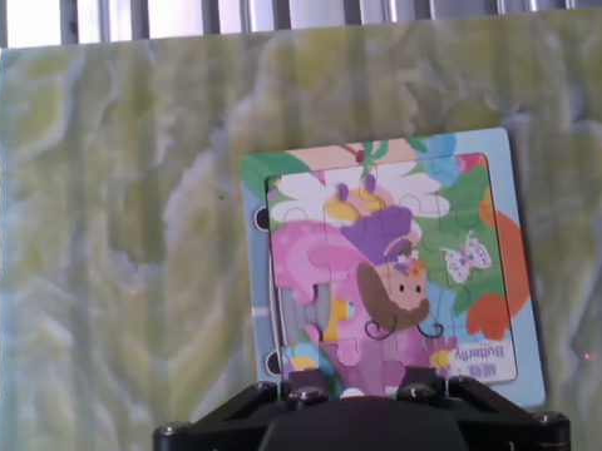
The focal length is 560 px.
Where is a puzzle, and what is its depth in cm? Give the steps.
Pixel: (389, 271)
Opposite edges: (268, 286), (504, 255)
Apparent span = sqrt((504 - 268)**2 + (286 - 255)**2) = 238 px
Physical span ~ 12.6 cm
Distance = focal length * physical span / apparent span = 560 * 12.6 / 238 = 29.6 cm
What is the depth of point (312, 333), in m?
0.296
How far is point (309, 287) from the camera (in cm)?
29.8
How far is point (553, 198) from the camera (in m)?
0.309
